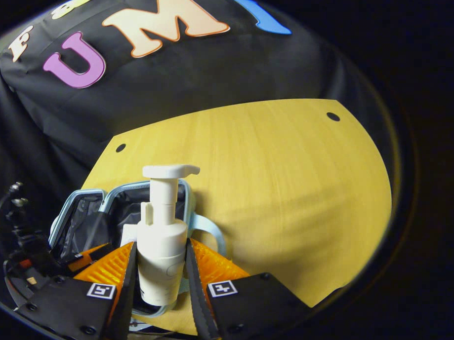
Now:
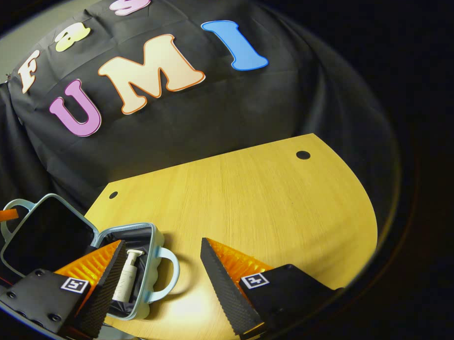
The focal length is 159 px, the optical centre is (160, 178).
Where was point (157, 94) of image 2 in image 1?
[175, 37]
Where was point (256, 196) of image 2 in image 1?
[296, 149]
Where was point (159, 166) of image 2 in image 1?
[174, 115]
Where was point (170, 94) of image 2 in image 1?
[190, 40]
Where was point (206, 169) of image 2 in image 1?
[231, 117]
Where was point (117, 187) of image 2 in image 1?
[125, 139]
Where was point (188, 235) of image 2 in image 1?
[226, 190]
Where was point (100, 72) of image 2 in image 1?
[104, 23]
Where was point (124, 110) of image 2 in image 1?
[134, 54]
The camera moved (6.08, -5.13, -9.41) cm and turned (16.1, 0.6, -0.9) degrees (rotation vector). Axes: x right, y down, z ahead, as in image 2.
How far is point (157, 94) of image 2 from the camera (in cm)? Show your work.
Same point in image 1: (175, 37)
Lens distortion: too large to triangulate
Estimated depth ≈ 55.6 cm
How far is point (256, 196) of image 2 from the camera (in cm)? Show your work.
Same point in image 1: (296, 149)
Lens distortion: too large to triangulate
Estimated depth ≈ 38.2 cm
